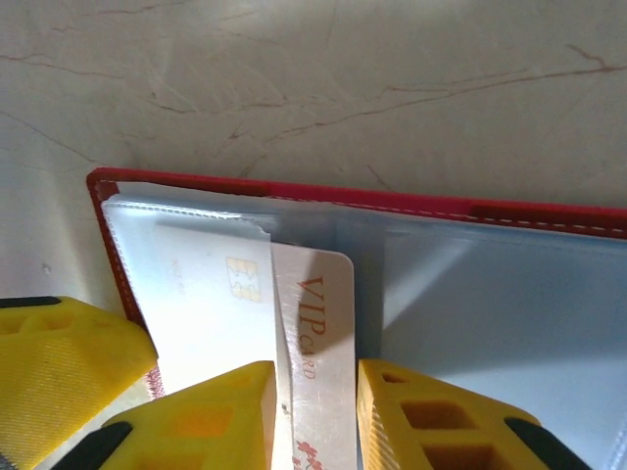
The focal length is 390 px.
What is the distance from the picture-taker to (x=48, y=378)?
0.366 feet

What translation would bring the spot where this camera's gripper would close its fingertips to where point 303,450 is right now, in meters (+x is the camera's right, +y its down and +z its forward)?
(-0.003, 0.029, 0.021)

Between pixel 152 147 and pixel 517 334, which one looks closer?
pixel 517 334

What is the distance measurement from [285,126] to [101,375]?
96 millimetres

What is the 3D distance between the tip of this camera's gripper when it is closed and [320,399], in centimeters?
1.3

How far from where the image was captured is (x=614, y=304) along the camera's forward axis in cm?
7.0

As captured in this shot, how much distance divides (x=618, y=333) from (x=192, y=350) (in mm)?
106

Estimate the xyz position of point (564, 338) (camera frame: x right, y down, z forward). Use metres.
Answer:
(0.051, 0.020, 0.076)

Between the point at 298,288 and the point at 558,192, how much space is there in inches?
2.29

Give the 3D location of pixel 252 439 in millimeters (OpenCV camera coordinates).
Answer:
(-9, 34, 63)

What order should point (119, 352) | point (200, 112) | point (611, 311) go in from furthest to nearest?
point (119, 352) → point (200, 112) → point (611, 311)

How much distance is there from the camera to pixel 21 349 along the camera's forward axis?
108 mm

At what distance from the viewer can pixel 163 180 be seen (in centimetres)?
10.6

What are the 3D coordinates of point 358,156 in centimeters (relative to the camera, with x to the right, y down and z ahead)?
(1.1, -1.8, 8.7)

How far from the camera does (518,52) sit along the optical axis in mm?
70

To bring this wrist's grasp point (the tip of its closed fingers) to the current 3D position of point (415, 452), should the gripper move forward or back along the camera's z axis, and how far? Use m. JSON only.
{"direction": "back", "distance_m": 0.038}

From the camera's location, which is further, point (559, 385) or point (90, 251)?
point (90, 251)

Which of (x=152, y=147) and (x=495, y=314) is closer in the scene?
(x=495, y=314)

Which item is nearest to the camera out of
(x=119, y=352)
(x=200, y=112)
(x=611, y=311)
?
(x=611, y=311)

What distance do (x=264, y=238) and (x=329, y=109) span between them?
0.033 m

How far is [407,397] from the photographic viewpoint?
7.2cm

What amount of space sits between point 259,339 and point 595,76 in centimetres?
9.2

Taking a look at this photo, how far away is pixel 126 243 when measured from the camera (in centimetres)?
10.5

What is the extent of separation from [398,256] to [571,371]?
42mm

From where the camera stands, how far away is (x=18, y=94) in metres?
0.115

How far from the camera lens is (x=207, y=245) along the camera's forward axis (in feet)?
0.314

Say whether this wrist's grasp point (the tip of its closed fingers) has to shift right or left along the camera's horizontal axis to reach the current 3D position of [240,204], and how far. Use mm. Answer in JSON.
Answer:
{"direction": "left", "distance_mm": 17}
